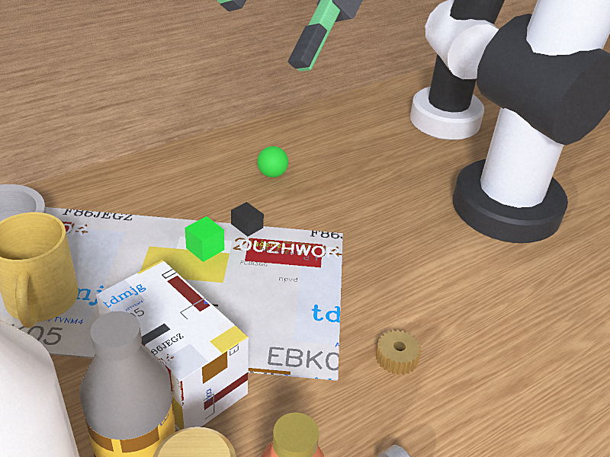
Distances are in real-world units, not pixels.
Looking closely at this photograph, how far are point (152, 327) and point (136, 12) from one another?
114.33 inches

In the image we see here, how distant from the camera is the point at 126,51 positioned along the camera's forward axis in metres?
2.879

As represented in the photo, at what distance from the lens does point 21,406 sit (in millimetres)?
319

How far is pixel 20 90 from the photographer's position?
258.6 centimetres

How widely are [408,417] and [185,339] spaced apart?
213 mm

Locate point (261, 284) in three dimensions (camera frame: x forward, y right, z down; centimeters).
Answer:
(72.6, -4.6, 6.0)

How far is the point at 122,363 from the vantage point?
0.430 m

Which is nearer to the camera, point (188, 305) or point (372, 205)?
point (188, 305)

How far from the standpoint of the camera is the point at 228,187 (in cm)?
85.5

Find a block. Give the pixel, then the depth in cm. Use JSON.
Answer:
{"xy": [247, 218], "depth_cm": 77.5}

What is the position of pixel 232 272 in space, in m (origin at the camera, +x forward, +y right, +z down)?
(0.738, -0.078, 0.047)

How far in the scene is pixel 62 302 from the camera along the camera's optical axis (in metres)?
0.671

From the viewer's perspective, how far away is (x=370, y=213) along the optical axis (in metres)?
0.833

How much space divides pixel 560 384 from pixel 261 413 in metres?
0.286

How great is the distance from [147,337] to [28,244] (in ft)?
0.691

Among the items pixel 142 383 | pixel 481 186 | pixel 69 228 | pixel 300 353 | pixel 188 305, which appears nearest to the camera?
pixel 142 383

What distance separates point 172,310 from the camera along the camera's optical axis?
58.4cm

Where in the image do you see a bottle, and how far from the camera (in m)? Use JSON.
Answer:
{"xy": [125, 391], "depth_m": 0.436}

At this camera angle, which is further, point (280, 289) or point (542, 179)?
point (542, 179)
